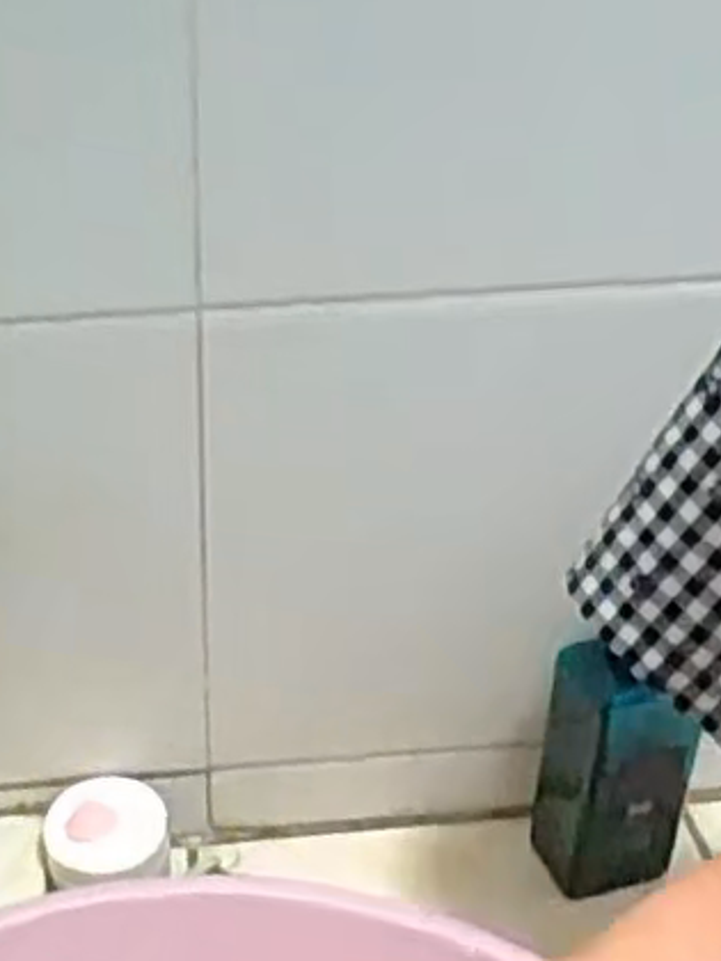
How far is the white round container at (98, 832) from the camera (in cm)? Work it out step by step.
Edge pixels: (41, 834), (170, 834)
Physical span ≈ 7.4 cm
Apparent span = 170 − 41 = 129 px
Focal length ≈ 1370 px
Depth = focal length × physical span ÷ apparent span = 1370 × 7.4 ÷ 129 = 78.6 cm
